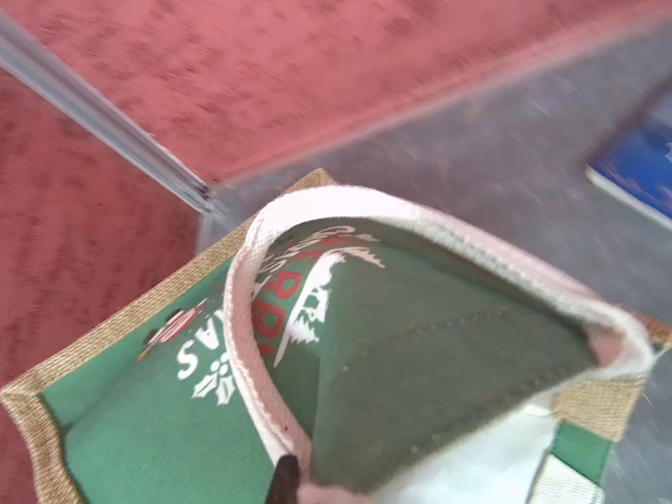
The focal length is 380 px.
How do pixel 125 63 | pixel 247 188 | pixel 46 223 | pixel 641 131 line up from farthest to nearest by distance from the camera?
1. pixel 247 188
2. pixel 125 63
3. pixel 46 223
4. pixel 641 131

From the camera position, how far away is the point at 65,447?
0.18m

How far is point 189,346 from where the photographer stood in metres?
0.17

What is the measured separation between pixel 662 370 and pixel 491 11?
374 mm

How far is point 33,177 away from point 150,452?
433 millimetres

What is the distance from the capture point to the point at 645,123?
1.265 ft

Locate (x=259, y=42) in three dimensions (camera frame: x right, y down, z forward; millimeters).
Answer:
(-95, -241, 463)

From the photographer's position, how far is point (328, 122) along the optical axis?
0.58 metres

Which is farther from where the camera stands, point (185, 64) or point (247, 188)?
point (247, 188)

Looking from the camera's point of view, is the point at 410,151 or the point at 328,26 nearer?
the point at 328,26

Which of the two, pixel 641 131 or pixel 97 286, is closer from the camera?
pixel 641 131

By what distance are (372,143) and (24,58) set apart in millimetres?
448

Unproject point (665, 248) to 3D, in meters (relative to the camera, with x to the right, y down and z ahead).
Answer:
(0.286, -0.002, 0.354)

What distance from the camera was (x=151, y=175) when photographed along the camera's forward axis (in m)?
0.61

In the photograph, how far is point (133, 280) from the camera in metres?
0.54

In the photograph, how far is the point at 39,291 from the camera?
415 millimetres

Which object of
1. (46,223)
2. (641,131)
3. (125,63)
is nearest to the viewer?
(641,131)

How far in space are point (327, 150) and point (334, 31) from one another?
0.515 feet

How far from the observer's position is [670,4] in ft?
1.44

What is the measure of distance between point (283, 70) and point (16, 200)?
35.2cm

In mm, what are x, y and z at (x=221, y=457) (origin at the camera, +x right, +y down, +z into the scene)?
(-42, 70, 135)

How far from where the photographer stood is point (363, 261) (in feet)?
0.51

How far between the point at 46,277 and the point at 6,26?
0.913 feet
